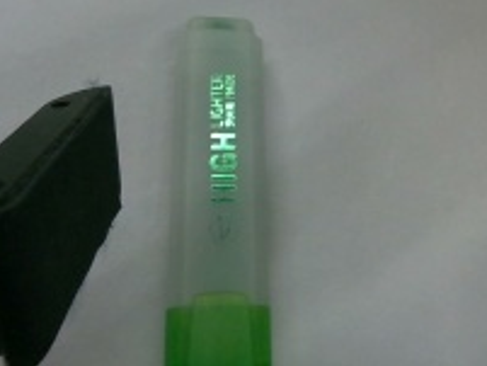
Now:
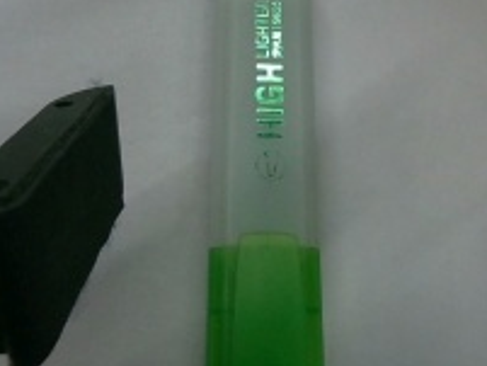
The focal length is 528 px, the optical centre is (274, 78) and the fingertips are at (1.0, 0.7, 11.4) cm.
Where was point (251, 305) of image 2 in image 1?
[203, 362]
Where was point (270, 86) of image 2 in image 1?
[223, 153]
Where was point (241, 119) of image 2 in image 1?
[197, 186]
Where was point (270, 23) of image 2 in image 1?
[224, 94]
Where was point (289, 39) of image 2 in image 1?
[241, 110]
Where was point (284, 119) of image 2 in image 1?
[236, 184]
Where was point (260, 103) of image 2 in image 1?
[214, 169]
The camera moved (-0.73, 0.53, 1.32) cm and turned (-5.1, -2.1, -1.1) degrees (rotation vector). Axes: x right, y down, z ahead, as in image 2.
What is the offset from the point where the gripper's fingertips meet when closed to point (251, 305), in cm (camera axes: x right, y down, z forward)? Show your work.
Match in image 1: (203, 362)
Lens distortion: small
Without the rotation = (203, 362) rotated by (5.1, 2.1, 1.1) degrees = (220, 302)
Disparity in x = 220 - 251 = -31 px
Pixels from centre = 220 - 274 = -54 px
Depth = (focal length * move right - pixels from centre * move ahead) / disparity = (528 * (-0.73) - (-54) * 1.32) / (-31) = (-385.44 - (-71.28)) / (-31) = -314.16 / (-31) = 10.1 cm
Right of the camera = (x - centre x) * depth / focal length = (251 - 274) * 10.1 / 528 = -0.4 cm
Down from the camera = (y - centre y) * depth / focal length = (305 - 78) * 10.1 / 528 = 4.3 cm
From the fingertips = (right, down, depth) - fingertips = (-0.4, 4.3, 10.1) - (1.0, 0.7, 11.4) = (-1.4, 3.6, -1.3) cm
If I closed now, would that point be between the fingertips? no
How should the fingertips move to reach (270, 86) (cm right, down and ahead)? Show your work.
Match in image 1: (223, 153)
Lens distortion: small
Without the rotation = (223, 153) rotated by (5.1, 2.1, 1.1) degrees = (242, 105)
Disparity in x = 242 - 270 = -28 px
Pixels from centre = 242 - 274 = -32 px
Depth = (focal length * move right - pixels from centre * move ahead) / disparity = (528 * (-0.73) - (-32) * 1.32) / (-28) = (-385.44 - (-42.24)) / (-28) = -343.2 / (-28) = 12.3 cm
Right of the camera = (x - centre x) * depth / focal length = (270 - 274) * 12.3 / 528 = -0.1 cm
Down from the camera = (y - centre y) * depth / focal length = (86 - 78) * 12.3 / 528 = 0.2 cm
From the fingertips = (right, down, depth) - fingertips = (-0.1, 0.2, 12.3) - (1.0, 0.7, 11.4) = (-1.1, -0.5, 0.9) cm
If I closed now, would that point be between the fingertips? maybe
